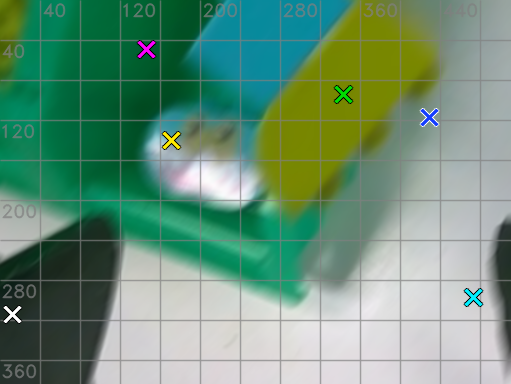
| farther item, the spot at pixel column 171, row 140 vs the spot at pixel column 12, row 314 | spot at pixel column 171, row 140 |
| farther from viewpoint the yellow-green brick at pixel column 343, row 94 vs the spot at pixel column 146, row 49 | spot at pixel column 146, row 49 |
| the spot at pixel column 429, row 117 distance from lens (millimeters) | 324 |
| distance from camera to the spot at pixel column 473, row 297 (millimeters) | 318 |
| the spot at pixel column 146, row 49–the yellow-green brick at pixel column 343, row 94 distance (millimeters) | 224 |
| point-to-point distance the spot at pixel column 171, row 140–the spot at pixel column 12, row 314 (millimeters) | 233 |
